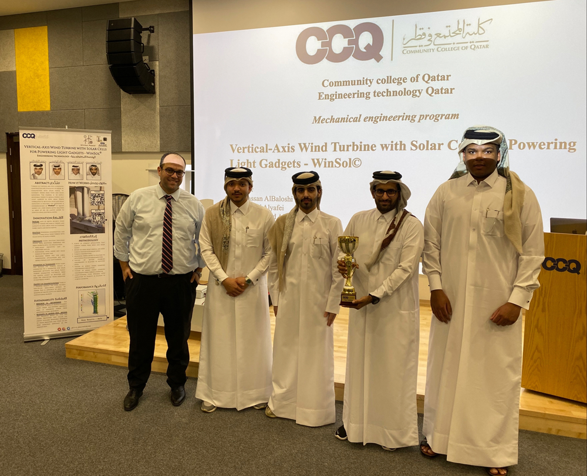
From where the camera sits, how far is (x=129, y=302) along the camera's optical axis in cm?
292

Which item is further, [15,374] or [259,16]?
[259,16]

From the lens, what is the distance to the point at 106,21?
631 centimetres

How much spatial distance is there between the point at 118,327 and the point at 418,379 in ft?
9.70

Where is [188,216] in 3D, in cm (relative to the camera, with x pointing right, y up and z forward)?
(-76, 15, 300)

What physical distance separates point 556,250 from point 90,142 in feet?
14.1

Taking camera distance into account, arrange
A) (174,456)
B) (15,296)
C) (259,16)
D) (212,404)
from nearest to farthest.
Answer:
(174,456) → (212,404) → (259,16) → (15,296)

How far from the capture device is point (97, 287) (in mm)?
4449

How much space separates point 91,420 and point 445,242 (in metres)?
2.50

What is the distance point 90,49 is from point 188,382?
559 centimetres

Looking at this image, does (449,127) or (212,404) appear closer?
(212,404)

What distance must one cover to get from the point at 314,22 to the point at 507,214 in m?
3.72

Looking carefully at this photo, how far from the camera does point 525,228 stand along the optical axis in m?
2.11

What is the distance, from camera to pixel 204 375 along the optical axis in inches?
116

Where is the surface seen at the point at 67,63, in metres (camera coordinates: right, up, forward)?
(-3.56, 2.75, 6.56)

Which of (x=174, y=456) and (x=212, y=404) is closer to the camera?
(x=174, y=456)

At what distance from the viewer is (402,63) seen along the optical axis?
178 inches

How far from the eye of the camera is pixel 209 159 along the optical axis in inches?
217

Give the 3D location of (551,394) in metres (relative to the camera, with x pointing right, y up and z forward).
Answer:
(1.74, -1.05, 2.82)

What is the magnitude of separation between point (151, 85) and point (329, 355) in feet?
16.7

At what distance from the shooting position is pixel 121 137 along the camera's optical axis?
644cm

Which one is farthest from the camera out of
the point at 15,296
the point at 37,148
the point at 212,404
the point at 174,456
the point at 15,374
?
the point at 15,296

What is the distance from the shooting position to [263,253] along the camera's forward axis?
9.46 ft
